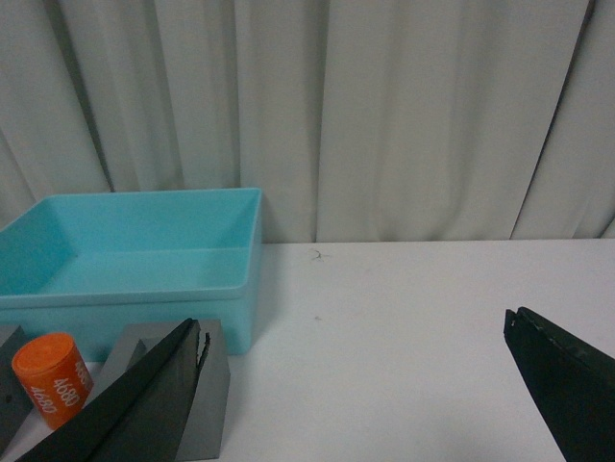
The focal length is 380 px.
**Question:** In the horizontal range covered by the gray cube seen at (202, 440) and the orange cylinder seen at (52, 372), is the gray cube seen at (202, 440) at the left or right end?
**Answer:** right

**Question:** For the gray cube seen at (202, 440) to stay on its side of the gripper but get farther away, must it move right or left in the camera's view?
**Answer:** left

**Question:** Would the orange cylinder seen at (52, 372) mostly fit inside a crop of the image's left half?
**Answer:** yes

